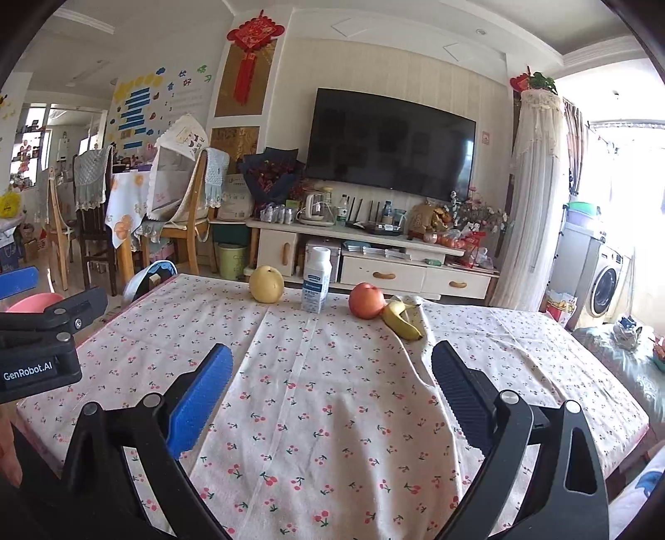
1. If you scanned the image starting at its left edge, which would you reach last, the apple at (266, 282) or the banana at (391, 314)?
the banana
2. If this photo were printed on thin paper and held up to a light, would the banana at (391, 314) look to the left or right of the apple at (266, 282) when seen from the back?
left
